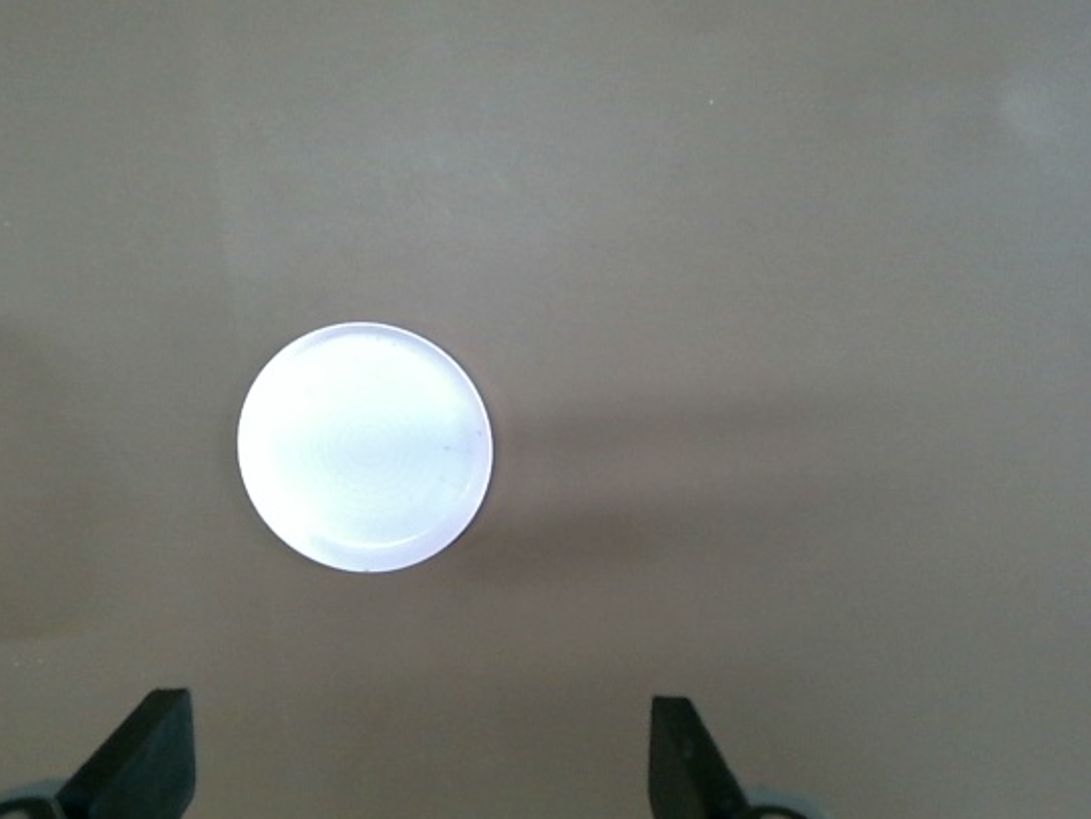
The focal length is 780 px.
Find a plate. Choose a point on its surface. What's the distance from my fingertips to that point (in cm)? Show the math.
Where the fingertips would meet: pixel (428, 713), depth ≈ 16.4 cm
Plate: pixel (365, 435), depth ≈ 57.6 cm
Forward = object depth − fingertip depth = 57.6 − 16.4 = 41.2 cm
Right of the fingertips ≈ -7.4 cm
Down from the fingertips ≈ -5.6 cm
Straight-line distance = √(forward² + right² + down²) = √(41.2² + (-7.4)² + (-5.6)²) = 42.2 cm
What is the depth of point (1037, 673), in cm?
59.6
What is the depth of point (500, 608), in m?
0.600
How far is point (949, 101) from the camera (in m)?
0.525
